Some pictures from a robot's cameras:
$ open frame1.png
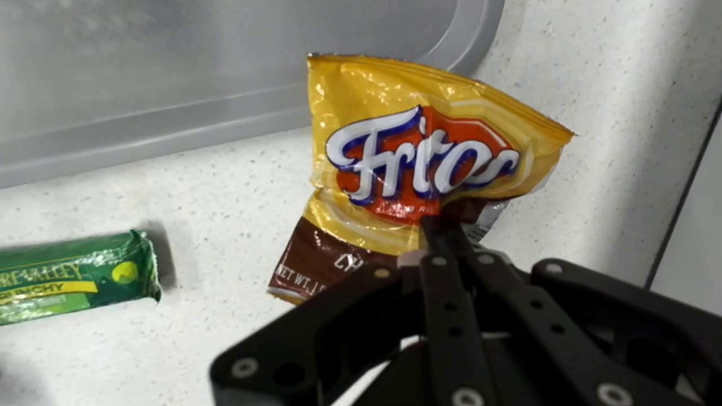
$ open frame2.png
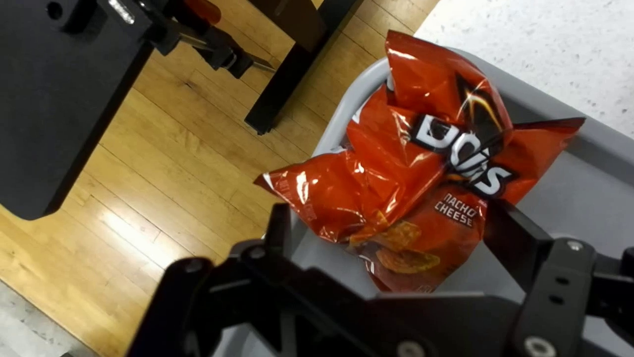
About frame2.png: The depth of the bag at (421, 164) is 6.7 in.
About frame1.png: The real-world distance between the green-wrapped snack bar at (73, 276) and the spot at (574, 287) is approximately 10.0 in.
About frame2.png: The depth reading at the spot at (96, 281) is 52.2 in.
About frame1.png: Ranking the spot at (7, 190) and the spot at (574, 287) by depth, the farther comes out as the spot at (7, 190).
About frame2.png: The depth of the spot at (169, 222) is 48.9 in.
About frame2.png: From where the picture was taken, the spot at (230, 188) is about 46.8 in away.
